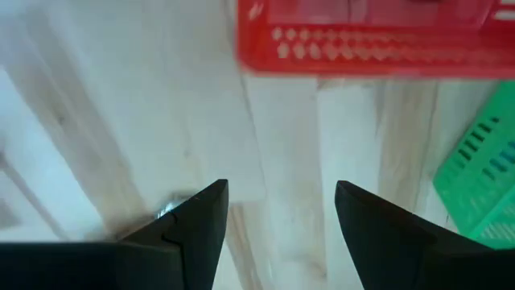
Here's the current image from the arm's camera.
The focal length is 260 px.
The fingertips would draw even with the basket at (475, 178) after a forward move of 5.5 centimeters.
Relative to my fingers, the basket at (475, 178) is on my right.
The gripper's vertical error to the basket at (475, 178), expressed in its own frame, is 2.2 centimeters down.
